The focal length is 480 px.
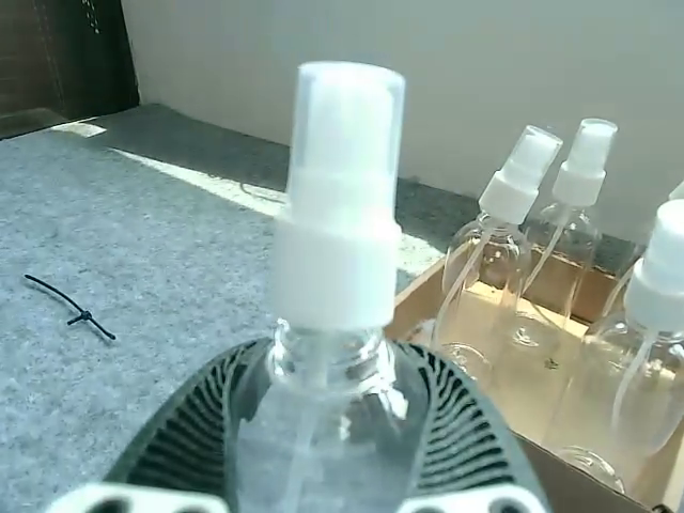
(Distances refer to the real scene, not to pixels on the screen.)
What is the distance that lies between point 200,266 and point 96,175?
0.22 m

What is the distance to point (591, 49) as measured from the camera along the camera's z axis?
0.38 m

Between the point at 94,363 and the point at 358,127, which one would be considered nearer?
the point at 358,127

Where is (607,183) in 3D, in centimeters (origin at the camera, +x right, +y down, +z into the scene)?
(21.7, -6.3, 41.4)

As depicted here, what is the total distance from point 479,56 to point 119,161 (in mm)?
396

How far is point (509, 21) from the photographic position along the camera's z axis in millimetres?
400

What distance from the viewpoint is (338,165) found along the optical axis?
80 millimetres

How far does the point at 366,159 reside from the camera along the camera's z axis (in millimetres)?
81

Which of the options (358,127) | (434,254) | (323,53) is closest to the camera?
(358,127)

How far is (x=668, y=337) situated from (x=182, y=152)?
0.53 metres

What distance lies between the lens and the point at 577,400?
20.1cm

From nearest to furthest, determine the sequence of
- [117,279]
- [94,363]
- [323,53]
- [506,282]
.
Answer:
[506,282] → [94,363] → [117,279] → [323,53]

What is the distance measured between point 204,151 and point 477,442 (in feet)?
1.80

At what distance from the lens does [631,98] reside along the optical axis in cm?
37.7

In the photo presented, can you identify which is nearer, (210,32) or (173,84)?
(210,32)

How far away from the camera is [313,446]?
0.09 meters

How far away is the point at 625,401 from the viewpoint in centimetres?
18.0

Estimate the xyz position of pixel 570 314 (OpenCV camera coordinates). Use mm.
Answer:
(145, 39, 324)

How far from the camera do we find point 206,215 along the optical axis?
443 mm

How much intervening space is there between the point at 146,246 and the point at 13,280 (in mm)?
94

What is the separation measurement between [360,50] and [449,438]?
0.47 metres

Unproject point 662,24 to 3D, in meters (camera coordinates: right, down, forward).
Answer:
(0.221, -0.168, 0.344)

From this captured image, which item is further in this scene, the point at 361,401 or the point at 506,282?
the point at 506,282
